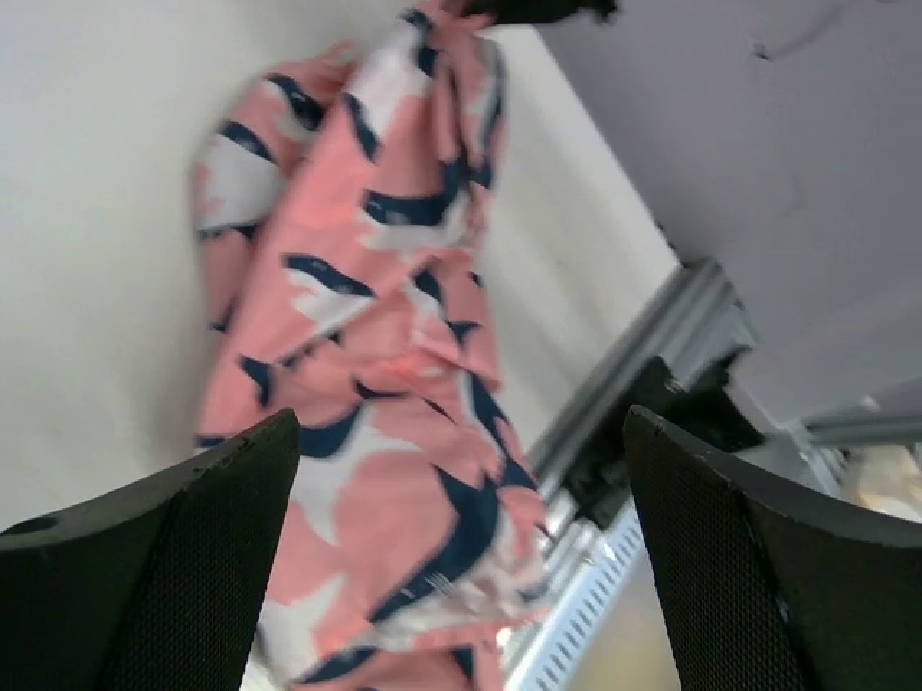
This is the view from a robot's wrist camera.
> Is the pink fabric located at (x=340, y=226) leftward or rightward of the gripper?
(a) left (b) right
a
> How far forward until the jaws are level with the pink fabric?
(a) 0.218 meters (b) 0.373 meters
a
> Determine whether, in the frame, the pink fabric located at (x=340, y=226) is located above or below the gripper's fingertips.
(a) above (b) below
a
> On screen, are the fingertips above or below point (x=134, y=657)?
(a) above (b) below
a
